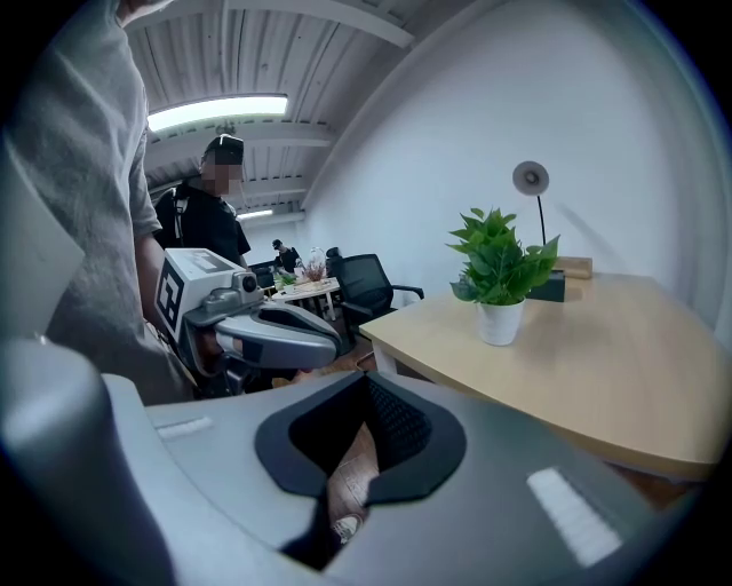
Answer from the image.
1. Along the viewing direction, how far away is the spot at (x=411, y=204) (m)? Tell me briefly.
The estimated depth of the spot at (x=411, y=204) from the camera is 1.405 m.
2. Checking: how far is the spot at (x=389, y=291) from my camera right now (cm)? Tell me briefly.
The z-distance from the camera to the spot at (x=389, y=291) is 153.6 cm.
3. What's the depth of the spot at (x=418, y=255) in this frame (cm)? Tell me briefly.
The spot at (x=418, y=255) has a depth from the camera of 152.1 cm.
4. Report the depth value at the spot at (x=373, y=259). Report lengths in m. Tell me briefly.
The spot at (x=373, y=259) appears at a camera distance of 1.552 m.
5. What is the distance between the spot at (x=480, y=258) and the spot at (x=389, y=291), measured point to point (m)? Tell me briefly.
Measured point to point, the spot at (x=480, y=258) and the spot at (x=389, y=291) are 1.252 m apart.
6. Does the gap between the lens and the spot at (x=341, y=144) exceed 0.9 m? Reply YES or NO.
YES
